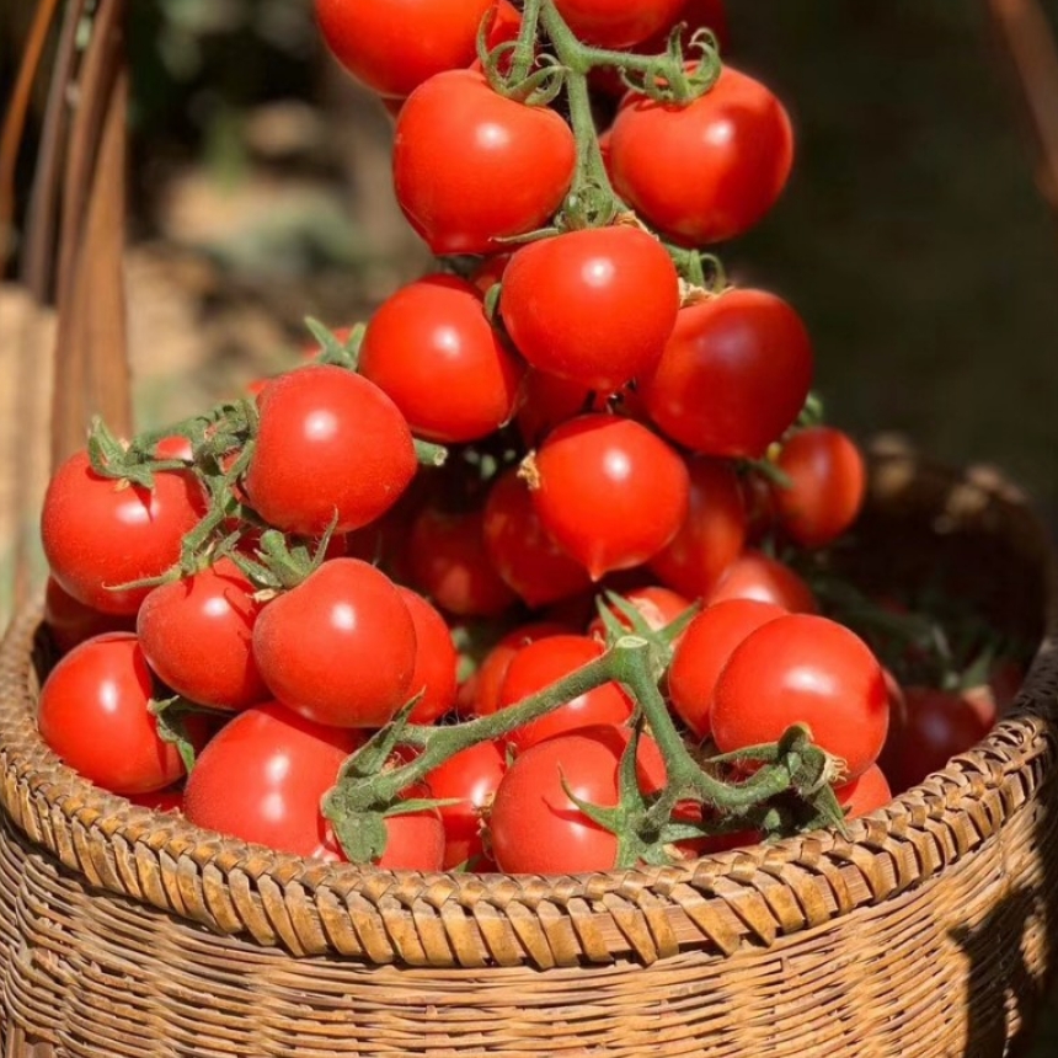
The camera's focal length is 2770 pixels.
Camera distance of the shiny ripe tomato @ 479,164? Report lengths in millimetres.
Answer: I'd estimate 555mm.
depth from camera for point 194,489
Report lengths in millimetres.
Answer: Its depth is about 568mm.
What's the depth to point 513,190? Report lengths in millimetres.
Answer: Somewhere near 560mm.
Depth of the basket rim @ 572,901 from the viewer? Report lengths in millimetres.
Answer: 509mm or so.
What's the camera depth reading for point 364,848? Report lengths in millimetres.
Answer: Close to 534mm.
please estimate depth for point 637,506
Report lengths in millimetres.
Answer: 574mm or so.
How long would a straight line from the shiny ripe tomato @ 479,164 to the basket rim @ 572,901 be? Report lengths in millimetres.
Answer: Just about 147mm.
